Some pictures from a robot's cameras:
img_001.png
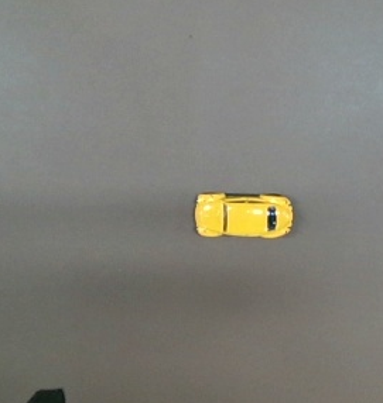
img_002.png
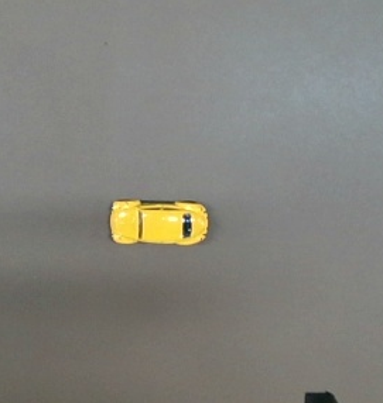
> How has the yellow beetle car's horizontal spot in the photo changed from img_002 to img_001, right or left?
right
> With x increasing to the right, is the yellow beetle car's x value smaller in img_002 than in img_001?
yes
